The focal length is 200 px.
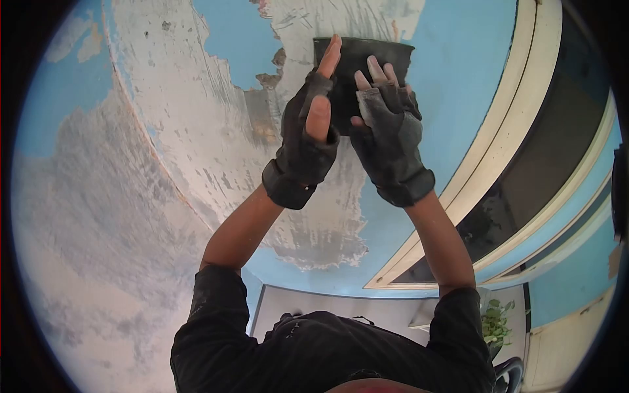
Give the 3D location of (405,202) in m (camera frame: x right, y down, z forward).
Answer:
(0.115, 0.010, 0.254)

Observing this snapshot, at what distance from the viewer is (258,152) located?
0.38 metres

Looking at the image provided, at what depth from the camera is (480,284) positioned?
0.97 meters

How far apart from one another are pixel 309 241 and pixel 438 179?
451 mm

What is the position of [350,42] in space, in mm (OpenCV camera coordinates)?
(37, -186, 193)

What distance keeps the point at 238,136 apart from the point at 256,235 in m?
0.19

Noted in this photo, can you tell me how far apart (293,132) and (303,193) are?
8.9 centimetres

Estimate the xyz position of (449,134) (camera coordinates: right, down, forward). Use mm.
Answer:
(214, -100, 272)

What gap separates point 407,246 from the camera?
63.6 centimetres

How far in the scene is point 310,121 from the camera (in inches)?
6.73

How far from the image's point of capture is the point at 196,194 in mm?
530

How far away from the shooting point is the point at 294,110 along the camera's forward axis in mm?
189

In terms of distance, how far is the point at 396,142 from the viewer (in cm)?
21.3

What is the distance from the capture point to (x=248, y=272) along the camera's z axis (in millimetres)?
1195

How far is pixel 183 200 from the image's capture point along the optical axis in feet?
1.82
